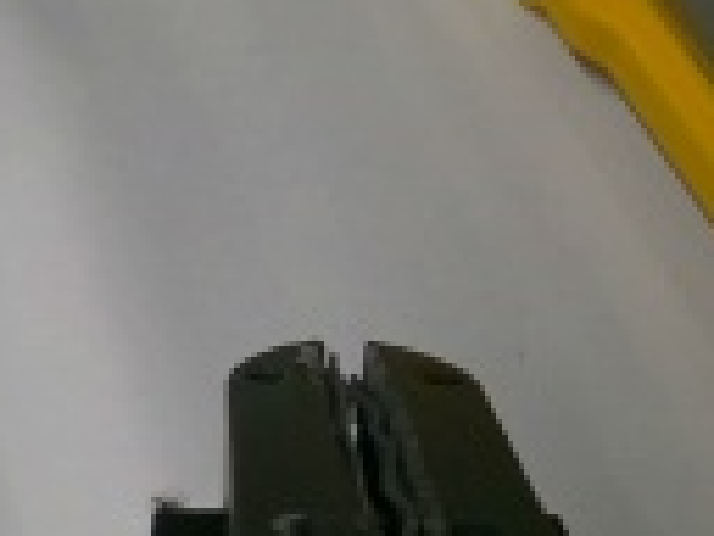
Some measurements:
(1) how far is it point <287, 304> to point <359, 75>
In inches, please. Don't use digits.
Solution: Three inches.
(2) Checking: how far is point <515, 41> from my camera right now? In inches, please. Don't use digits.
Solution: Twelve inches.
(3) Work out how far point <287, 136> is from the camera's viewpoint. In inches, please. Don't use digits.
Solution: Twelve inches.
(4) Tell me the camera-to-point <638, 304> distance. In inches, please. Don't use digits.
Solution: Eleven inches.
